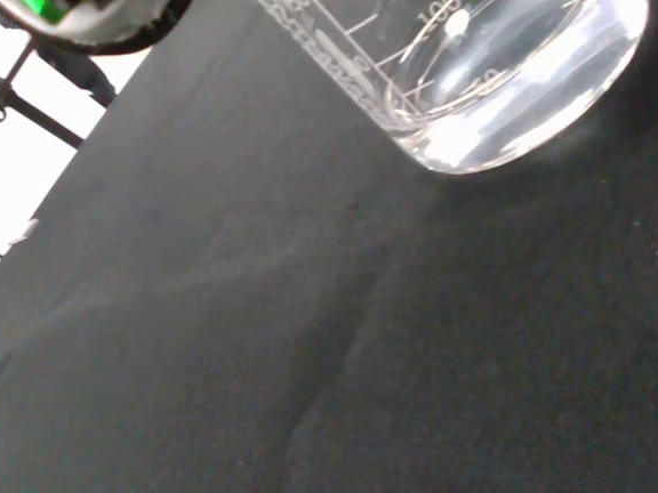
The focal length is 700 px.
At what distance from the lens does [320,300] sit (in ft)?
0.574

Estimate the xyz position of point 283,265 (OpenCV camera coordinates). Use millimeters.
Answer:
(-13, 5, 201)

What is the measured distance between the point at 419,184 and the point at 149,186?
0.220 meters

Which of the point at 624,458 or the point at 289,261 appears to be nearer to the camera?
the point at 624,458

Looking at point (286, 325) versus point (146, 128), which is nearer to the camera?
point (286, 325)

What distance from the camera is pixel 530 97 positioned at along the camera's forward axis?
146 mm

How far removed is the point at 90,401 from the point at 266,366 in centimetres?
9.7

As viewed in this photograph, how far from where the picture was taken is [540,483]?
0.333 feet

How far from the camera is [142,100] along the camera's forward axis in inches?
20.83

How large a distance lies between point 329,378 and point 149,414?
0.076 meters

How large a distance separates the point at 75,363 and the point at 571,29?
8.64 inches

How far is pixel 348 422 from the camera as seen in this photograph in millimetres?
139

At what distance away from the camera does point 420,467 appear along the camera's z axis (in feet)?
0.391

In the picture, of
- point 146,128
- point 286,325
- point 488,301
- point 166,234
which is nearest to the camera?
point 488,301

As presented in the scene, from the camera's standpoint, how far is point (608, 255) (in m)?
0.119

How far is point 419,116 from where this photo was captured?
0.509ft

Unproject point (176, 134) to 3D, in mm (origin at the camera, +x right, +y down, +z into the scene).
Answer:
(-85, -63, 391)

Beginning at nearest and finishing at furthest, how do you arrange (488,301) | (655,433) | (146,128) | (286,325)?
1. (655,433)
2. (488,301)
3. (286,325)
4. (146,128)

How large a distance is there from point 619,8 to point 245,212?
0.460 ft

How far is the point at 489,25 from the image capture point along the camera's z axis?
0.463 feet

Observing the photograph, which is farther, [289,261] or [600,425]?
[289,261]

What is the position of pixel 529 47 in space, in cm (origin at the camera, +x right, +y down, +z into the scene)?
(4.0, -4.0, 14.2)
